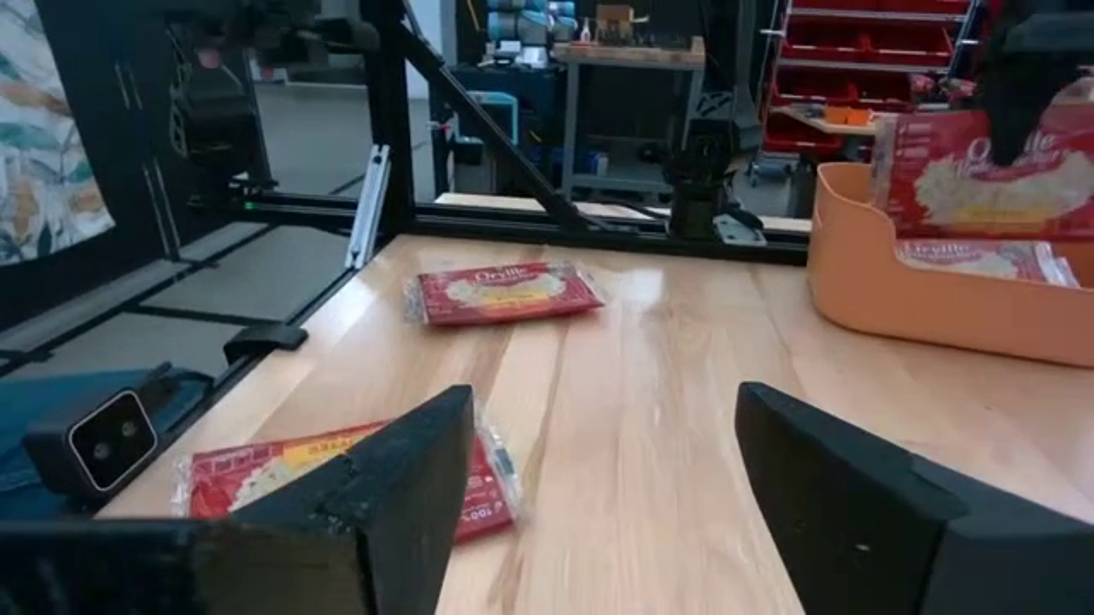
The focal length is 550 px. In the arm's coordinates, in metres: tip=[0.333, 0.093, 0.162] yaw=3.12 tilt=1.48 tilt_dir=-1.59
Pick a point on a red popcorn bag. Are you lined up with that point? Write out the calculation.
Red popcorn bag: pixel (537, 289)
Going straight down, the gripper lands: below the image
Gap right in the image ≈ -0.026 m
Gap up in the image ≈ 0.380 m
Image right, in the arm's axes = (cos(yaw), sin(yaw)) = (cos(3.12), sin(3.12)) = (-1.000, 0.022)
Image up, in the arm's axes = (-sin(yaw), cos(yaw)) = (-0.022, -1.000)
Move = gap right × image right + gap up × image up = -0.026 × (-1.000, 0.022) + 0.380 × (-0.022, -1.000) = (0.018, -0.381) m
New position = tip + move = (0.333, 0.093) + (0.018, -0.381) = (0.351, -0.288) m
Length of the move = √(0.018² + (-0.381)²) = 0.381 m
Lined up (within 0.02 m)? 0.381 ≥ 0.02, so no
